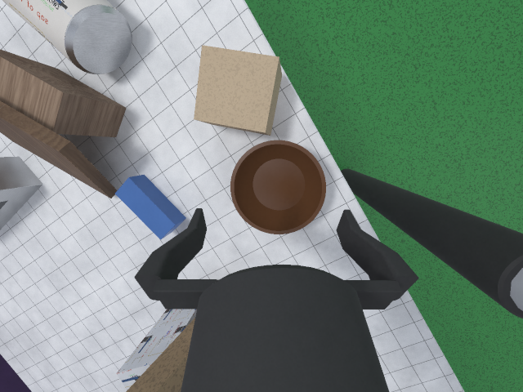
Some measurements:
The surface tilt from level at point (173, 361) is 90°.
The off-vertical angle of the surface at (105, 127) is 0°.
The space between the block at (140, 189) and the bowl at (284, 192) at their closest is 84 millimeters.
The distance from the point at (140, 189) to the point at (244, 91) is 175 millimeters.
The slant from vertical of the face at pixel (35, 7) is 75°.
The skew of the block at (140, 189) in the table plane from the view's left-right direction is 46°.
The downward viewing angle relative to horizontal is 76°.
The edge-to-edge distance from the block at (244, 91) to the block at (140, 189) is 116 millimeters.
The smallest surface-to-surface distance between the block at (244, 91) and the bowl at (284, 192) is 7 millimeters.
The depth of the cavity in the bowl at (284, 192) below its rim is 29 millimeters.
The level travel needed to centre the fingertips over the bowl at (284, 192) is 5 millimeters.
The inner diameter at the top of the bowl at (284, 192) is 97 millimeters.
